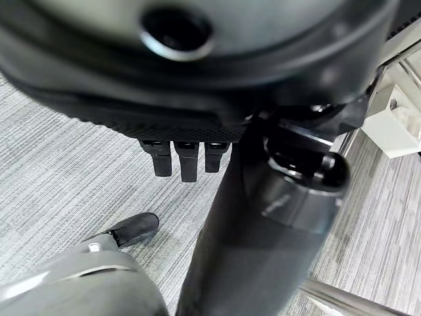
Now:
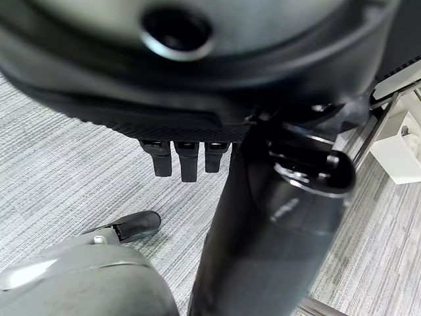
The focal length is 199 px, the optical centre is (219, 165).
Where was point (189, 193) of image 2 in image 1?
[186, 191]
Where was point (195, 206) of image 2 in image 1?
[191, 202]
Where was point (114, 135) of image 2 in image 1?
[100, 140]
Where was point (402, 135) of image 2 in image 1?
[391, 109]
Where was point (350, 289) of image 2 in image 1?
[354, 266]
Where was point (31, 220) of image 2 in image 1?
[28, 235]
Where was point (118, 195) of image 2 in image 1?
[113, 200]
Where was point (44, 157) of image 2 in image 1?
[32, 170]
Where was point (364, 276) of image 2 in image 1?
[366, 252]
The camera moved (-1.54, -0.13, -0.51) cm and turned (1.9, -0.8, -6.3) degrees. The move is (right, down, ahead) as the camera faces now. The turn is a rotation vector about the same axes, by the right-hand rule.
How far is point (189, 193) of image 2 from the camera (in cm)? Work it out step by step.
Match in image 1: (186, 191)
Lens distortion: small
Corrected for the turn = (186, 191) rotated by (-1.9, 0.8, 6.3) degrees = (186, 194)
Disparity in x = 186 - 189 = -3 px, too small to triangulate
Depth ≈ 65.6 cm
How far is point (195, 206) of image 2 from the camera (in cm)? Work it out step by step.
Match in image 1: (191, 202)
Lens distortion: small
Corrected for the turn = (191, 202) rotated by (-1.9, 0.8, 6.3) degrees = (189, 206)
Disparity in x = 189 - 195 = -6 px, too small to triangulate
Depth ≈ 65.5 cm
